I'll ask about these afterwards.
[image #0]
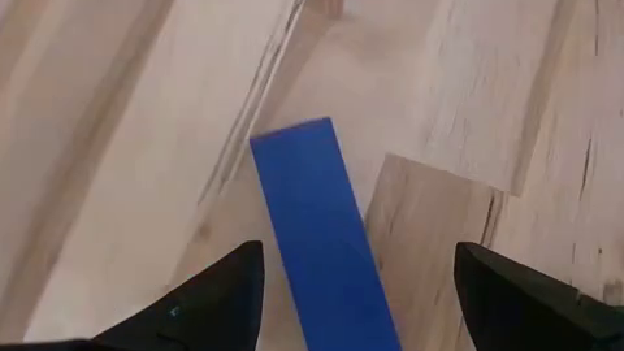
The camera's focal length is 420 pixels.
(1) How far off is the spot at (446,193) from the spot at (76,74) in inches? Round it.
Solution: 5 inches
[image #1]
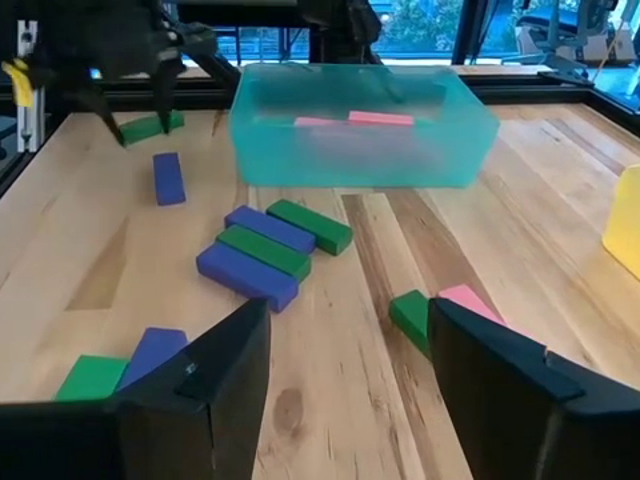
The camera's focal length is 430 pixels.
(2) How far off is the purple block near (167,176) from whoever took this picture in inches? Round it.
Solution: 16 inches
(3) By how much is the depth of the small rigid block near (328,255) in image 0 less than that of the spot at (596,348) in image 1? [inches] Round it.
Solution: 6 inches
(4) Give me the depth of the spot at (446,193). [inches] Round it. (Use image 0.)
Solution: 5 inches
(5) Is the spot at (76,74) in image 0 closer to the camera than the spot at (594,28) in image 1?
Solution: Yes
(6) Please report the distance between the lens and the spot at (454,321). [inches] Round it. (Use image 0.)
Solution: 5 inches
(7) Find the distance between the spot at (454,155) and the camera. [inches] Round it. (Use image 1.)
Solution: 16 inches
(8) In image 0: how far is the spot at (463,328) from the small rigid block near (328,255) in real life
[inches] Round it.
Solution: 2 inches
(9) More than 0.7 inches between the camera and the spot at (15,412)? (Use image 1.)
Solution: Yes
